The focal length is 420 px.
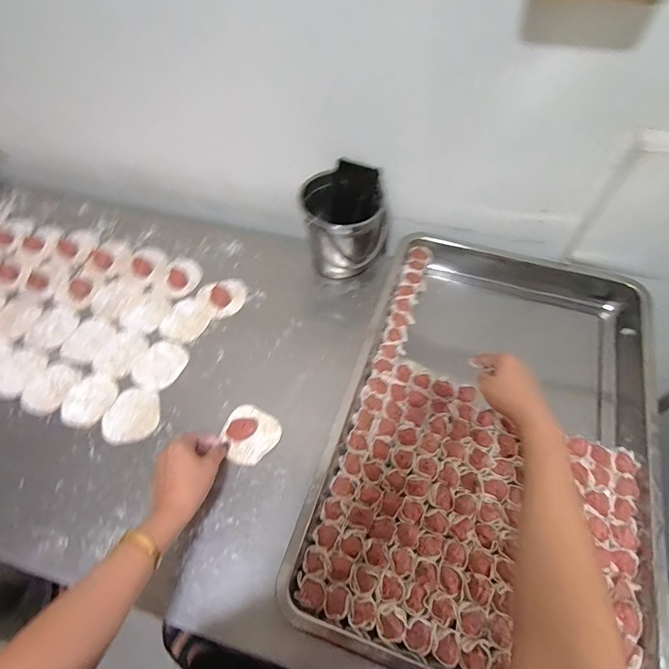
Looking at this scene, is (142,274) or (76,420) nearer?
(76,420)

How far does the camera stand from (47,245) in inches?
30.82

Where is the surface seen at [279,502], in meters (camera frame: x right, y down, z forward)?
(-0.071, 0.216, 0.534)

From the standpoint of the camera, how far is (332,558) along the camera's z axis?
46.9 cm

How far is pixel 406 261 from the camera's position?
70.4 cm

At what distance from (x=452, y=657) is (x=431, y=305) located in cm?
59.3

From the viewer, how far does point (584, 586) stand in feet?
0.954

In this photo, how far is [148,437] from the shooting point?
584 mm

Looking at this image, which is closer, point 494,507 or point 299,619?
point 299,619

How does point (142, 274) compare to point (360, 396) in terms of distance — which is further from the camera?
point (142, 274)

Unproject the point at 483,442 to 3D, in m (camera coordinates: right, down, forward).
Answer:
(0.192, 0.140, 0.537)

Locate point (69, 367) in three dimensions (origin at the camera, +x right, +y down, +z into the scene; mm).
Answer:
(-413, 51, 647)

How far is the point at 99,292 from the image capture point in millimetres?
719

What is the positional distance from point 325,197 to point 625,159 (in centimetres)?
41.7

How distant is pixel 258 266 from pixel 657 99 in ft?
1.948

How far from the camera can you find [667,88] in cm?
46.7

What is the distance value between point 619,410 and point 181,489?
585mm

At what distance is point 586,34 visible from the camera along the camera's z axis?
447 mm

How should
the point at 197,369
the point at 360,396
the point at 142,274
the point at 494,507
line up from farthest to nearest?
the point at 142,274, the point at 197,369, the point at 360,396, the point at 494,507

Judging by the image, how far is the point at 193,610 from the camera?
1.563 ft

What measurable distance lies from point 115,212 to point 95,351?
0.322 m

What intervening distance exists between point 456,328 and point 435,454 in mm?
368

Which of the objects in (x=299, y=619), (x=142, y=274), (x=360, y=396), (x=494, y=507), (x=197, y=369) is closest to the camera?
(x=299, y=619)
